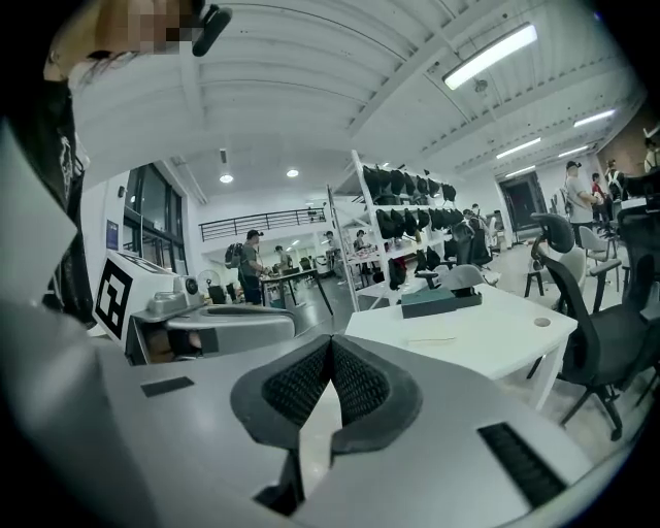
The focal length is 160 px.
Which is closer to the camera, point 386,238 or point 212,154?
point 386,238

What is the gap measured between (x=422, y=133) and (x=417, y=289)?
2.805 meters

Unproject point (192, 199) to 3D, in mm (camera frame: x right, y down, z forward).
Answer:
(-5550, -2404, 4795)

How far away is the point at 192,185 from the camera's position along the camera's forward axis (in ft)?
13.929

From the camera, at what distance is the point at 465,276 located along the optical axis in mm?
1077

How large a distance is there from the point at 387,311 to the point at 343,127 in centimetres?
250.8

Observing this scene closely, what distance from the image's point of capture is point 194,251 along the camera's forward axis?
472.5 cm

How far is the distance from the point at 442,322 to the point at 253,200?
23.799 feet

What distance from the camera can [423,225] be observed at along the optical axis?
4.889 ft

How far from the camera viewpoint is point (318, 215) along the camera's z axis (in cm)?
694.4

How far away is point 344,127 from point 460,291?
2509 millimetres

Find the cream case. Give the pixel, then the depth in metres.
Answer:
(432, 339), 0.445 metres

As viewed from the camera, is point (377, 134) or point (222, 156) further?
point (222, 156)

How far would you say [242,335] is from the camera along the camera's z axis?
0.098 meters

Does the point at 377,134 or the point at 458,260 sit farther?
the point at 377,134

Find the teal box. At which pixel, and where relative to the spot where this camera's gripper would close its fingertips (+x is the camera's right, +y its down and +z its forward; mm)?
(427, 302), offset (433, 138, 512)

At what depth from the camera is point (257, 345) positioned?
0.335ft

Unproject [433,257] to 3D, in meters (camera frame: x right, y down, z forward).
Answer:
(1.077, -0.026, 1.480)

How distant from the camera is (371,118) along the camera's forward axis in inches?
61.62
